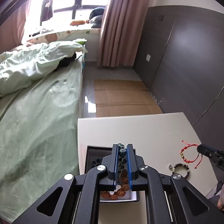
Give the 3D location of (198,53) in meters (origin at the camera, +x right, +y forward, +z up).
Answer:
(0.633, 0.512, 0.468)

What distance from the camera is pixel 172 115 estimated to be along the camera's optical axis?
38.4 cm

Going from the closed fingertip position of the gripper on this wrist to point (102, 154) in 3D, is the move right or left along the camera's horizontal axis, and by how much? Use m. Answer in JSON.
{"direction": "left", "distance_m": 0.033}

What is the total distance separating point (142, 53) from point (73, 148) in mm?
1538

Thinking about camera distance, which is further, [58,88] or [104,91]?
[104,91]

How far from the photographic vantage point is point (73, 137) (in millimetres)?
286

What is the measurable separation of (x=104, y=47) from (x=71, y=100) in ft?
4.180

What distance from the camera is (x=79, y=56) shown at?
0.741 metres

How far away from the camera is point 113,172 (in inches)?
2.63

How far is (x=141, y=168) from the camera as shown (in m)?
0.070

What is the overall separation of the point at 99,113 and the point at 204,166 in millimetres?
860

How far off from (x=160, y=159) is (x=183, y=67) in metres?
0.826

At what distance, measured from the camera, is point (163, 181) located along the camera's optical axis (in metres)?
0.055

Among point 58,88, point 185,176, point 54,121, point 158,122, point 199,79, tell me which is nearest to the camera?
point 185,176

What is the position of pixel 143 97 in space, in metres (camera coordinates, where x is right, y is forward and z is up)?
(0.358, 1.183, 0.174)

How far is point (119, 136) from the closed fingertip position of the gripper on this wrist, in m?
0.174

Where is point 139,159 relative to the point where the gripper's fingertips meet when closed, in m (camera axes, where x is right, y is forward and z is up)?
(0.014, -0.040, 0.001)

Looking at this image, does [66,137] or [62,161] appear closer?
[62,161]

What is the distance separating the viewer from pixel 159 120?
35.6 cm

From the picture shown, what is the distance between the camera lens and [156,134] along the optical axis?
12.37 inches

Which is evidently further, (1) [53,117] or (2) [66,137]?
(1) [53,117]

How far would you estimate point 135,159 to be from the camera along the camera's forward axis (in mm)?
85

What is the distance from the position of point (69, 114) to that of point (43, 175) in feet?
0.696

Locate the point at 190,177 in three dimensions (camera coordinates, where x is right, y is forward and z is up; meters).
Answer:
(0.237, 0.210, -0.197)

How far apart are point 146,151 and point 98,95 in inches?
36.13

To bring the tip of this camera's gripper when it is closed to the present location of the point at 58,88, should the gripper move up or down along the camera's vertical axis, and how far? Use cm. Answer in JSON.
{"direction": "up", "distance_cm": 15.3}

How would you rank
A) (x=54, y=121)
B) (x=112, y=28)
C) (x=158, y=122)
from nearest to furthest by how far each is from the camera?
(x=54, y=121) → (x=158, y=122) → (x=112, y=28)
